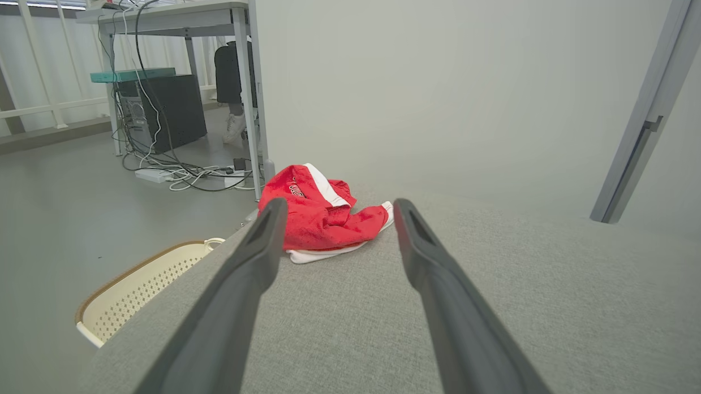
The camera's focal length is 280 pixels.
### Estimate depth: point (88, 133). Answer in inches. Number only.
97.8

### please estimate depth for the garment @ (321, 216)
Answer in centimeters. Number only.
32.6

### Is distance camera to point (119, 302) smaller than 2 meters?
yes

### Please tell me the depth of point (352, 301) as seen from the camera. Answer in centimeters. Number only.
27.9

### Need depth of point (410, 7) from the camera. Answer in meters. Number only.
0.651

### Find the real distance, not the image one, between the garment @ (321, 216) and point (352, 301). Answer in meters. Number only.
0.100

